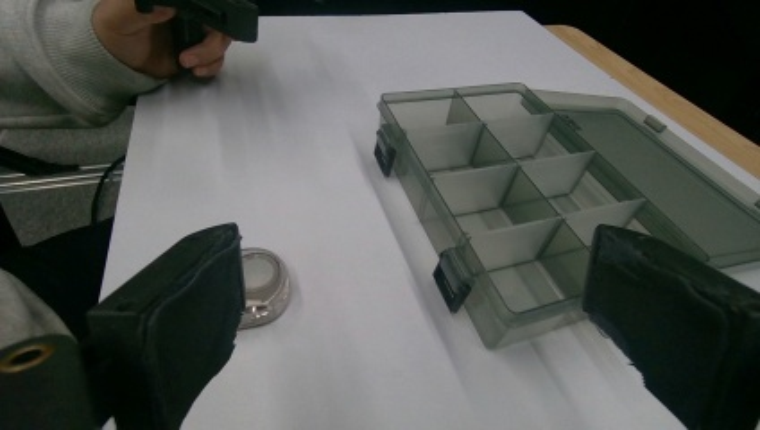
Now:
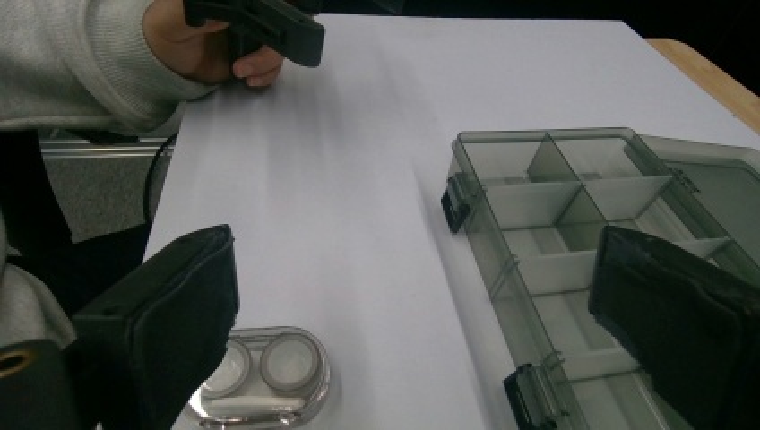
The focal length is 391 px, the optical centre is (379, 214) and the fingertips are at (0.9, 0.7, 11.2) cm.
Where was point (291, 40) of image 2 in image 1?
[230, 19]
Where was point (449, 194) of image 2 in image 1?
[379, 144]
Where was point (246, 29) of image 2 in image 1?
[191, 14]
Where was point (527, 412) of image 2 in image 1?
[449, 285]
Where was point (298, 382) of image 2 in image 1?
[262, 286]
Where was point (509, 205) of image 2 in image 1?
[429, 146]
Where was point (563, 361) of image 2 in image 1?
[470, 238]
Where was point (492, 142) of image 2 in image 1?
[411, 101]
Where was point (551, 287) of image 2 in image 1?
[469, 207]
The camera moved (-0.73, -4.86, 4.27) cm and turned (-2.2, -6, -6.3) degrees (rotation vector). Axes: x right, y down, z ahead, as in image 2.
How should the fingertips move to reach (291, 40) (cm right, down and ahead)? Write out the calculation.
Match in image 1: (230, 19)
Lens distortion: small
Without the rotation = (230, 19) rotated by (2.2, 6, 6.3) degrees = (295, -7)
Shift in y = -7 - 40 = -47 px
Pixels from centre = -7 - 214 = -221 px
Depth = (focal length * move down - pixels from centre * move ahead) / shift = (391 * (-4.86) - (-221) * 4.27) / (-47) = (-1900.26 - (-943.67)) / (-47) = -956.59 / (-47) = 20.4 cm
Right of the camera = (x - centre x) * depth / focal length = (291 - 379) * 20.4 / 391 = -4.6 cm
Down from the camera = (y - centre y) * depth / focal length = (40 - 214) * 20.4 / 391 = -9.1 cm
Offset = (right, down, depth) - fingertips = (-4.6, -9.1, 20.4) - (0.9, 0.7, 11.2) = (-5.5, -9.8, 9.2) cm
Would the fingertips close on that exact spot? no
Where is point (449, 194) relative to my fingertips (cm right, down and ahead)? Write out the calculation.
Match in image 1: (379, 144)
Lens distortion: small
Without the rotation = (379, 144) rotated by (2.2, 6, 6.3) degrees = (429, 131)
Shift in y = 131 - 194 = -63 px
Pixels from centre = 131 - 214 = -83 px
Depth = (focal length * move down - pixels from centre * move ahead) / shift = (391 * (-4.86) - (-83) * 4.27) / (-63) = (-1900.26 - (-354.41)) / (-63) = -1545.85 / (-63) = 24.5 cm
Right of the camera = (x - centre x) * depth / focal length = (449 - 379) * 24.5 / 391 = 4.4 cm
Down from the camera = (y - centre y) * depth / focal length = (194 - 214) * 24.5 / 391 = -1.3 cm
Offset = (right, down, depth) - fingertips = (4.4, -1.3, 24.5) - (0.9, 0.7, 11.2) = (3.5, -2.0, 13.3) cm
Would the fingertips close on that exact spot? no
